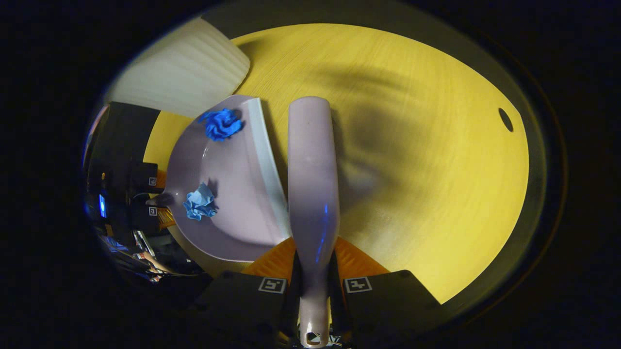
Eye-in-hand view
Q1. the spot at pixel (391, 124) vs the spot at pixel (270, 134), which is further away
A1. the spot at pixel (270, 134)

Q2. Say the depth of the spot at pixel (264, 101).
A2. 18.7 cm

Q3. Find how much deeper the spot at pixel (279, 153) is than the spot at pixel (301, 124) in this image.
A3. 6.9 cm

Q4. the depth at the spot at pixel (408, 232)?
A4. 13.4 cm

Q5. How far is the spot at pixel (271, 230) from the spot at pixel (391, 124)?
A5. 20.2 cm

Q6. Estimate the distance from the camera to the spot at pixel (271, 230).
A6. 18.6 cm

